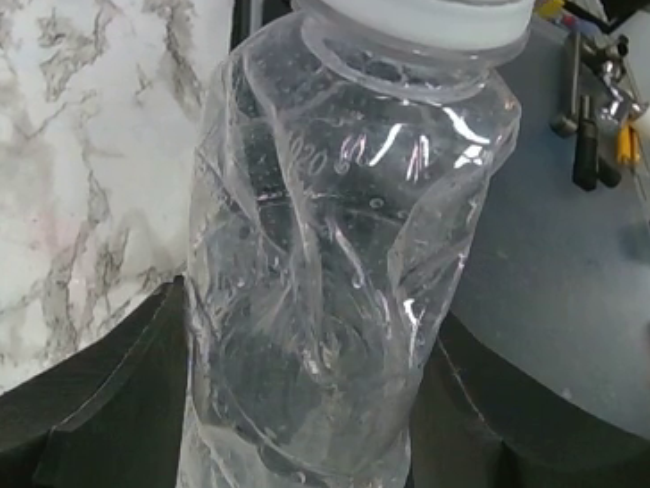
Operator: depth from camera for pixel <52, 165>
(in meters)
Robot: The distance between the lens and pixel <52, 165> is 0.405 m.
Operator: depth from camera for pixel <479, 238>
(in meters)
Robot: The distance between the lens and pixel <479, 238> is 0.597 m.
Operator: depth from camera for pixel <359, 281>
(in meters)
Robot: The distance between the lens and pixel <359, 281> is 0.102 m.
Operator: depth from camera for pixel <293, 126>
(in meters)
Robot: The distance between the lens and pixel <293, 126> is 0.100 m.
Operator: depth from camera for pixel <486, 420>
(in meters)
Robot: The distance between the lens and pixel <486, 420> is 0.081 m.
